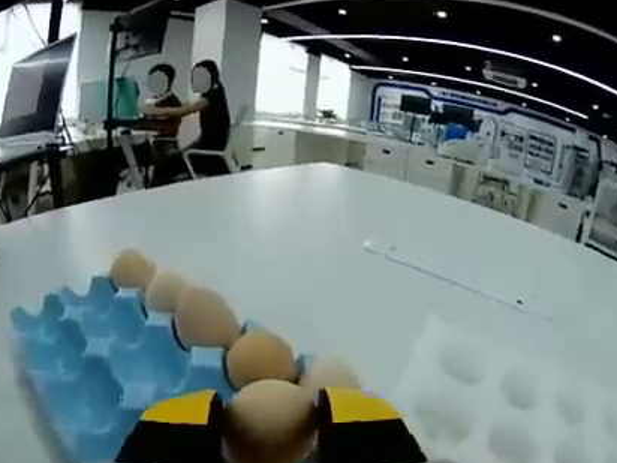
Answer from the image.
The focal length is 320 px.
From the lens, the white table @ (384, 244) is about 48.1 cm away.
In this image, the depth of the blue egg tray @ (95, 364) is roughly 14.3 cm.
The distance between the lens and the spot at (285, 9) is 457.7 cm.
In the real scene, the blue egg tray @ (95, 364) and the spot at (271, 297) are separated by 19.2 cm, point to point.
